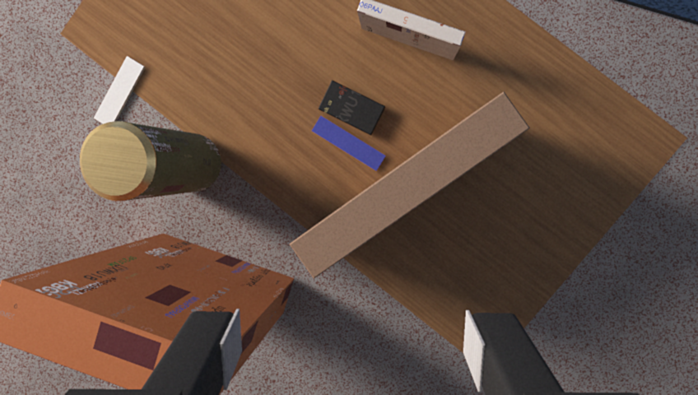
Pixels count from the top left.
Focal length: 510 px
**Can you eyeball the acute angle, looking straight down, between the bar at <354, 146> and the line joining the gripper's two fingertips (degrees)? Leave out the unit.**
31

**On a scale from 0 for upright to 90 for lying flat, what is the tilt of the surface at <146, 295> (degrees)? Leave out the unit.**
0

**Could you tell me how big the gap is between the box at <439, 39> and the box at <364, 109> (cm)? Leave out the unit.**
5.1

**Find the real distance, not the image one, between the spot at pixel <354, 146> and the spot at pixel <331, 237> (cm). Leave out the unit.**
13.2

